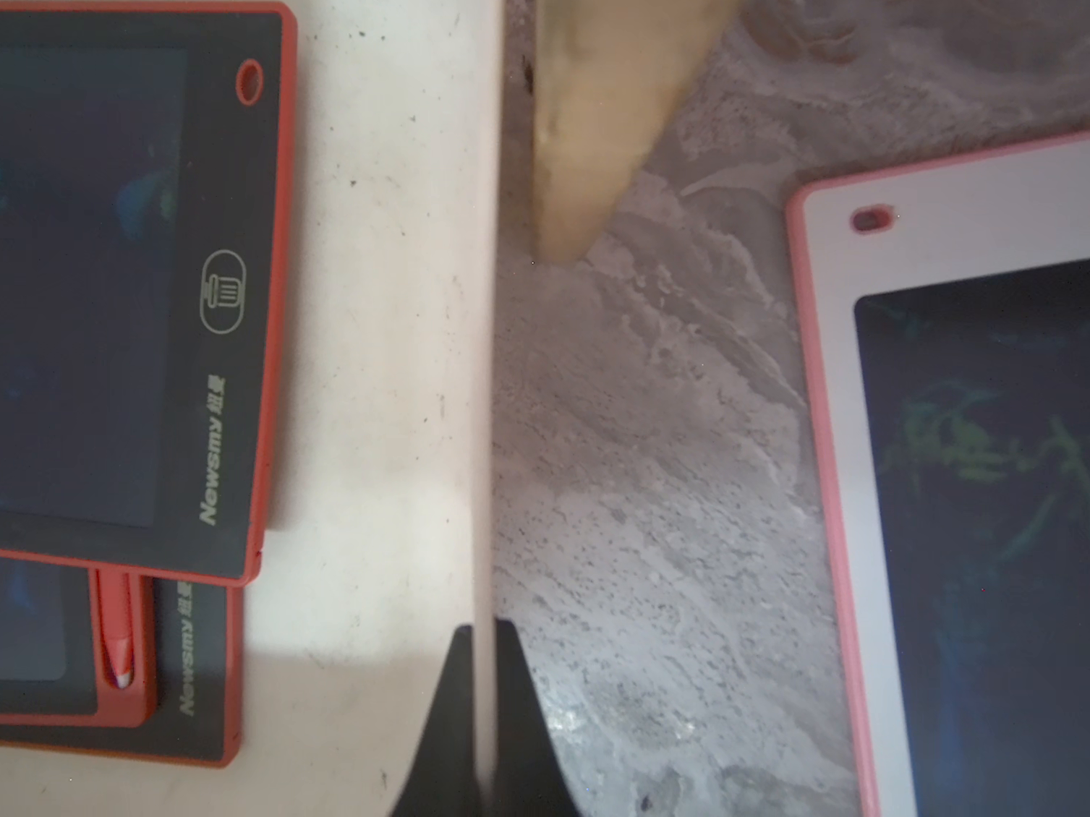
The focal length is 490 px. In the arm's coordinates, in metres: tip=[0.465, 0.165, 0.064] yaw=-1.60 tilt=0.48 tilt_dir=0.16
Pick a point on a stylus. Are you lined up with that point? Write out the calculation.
Stylus: pixel (113, 580)
Where the gripper would land: (495, 565)
Offset right in the image ~ -0.102 m
Offset up in the image ~ -0.001 m
Image right, in the arm's axes = (cos(yaw), sin(yaw)) = (cos(-1.60), sin(-1.60)) = (-0.029, -1.000)
Image up, in the arm's axes = (-sin(yaw), cos(yaw)) = (1.000, -0.029)
Move = offset right * image right + offset up * image up = -0.102 * (-0.029, -1.000) + (-0.001) * (1.000, -0.029) = (0.002, 0.102) m
Goal = tip + move = (0.465, 0.165) + (0.002, 0.102) = (0.467, 0.267) m
Length of the move = sqrt(0.002**2 + 0.102**2) = 0.102 m
Lined up (within 0.02 m)? 0.102 >= 0.02, so no
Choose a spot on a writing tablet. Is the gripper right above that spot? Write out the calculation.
Writing tablet: pixel (36, 161)
Where the gripper would land: (495, 565)
Offset right in the image ~ -0.119 m
Offset up in the image ~ 0.103 m
Image right, in the arm's axes = (cos(yaw), sin(yaw)) = (cos(-1.60), sin(-1.60)) = (-0.029, -1.000)
Image up, in the arm's axes = (-sin(yaw), cos(yaw)) = (1.000, -0.029)
Move = offset right * image right + offset up * image up = -0.119 * (-0.029, -1.000) + 0.103 * (1.000, -0.029) = (0.106, 0.116) m
Goal = tip + move = (0.465, 0.165) + (0.106, 0.116) = (0.571, 0.281) m
Length of the move = sqrt(0.106**2 + 0.116**2) = 0.157 m
Lined up (within 0.02 m)? 0.157 >= 0.02, so no
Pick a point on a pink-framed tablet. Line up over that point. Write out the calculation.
Pink-framed tablet: pixel (986, 270)
Where the gripper would land: (495, 565)
Offset right in the image ~ 0.125 m
Offset up in the image ~ 0.078 m
Image right, in the arm's axes = (cos(yaw), sin(yaw)) = (cos(-1.60), sin(-1.60)) = (-0.029, -1.000)
Image up, in the arm's axes = (-sin(yaw), cos(yaw)) = (1.000, -0.029)
Move = offset right * image right + offset up * image up = 0.125 * (-0.029, -1.000) + 0.078 * (1.000, -0.029) = (0.074, -0.127) m
Goal = tip + move = (0.465, 0.165) + (0.074, -0.127) = (0.539, 0.038) m
Length of the move = sqrt(0.074**2 + (-0.127)**2) = 0.147 m
Lined up before the move (within 0.02 m)? 0.147 >= 0.02, so no
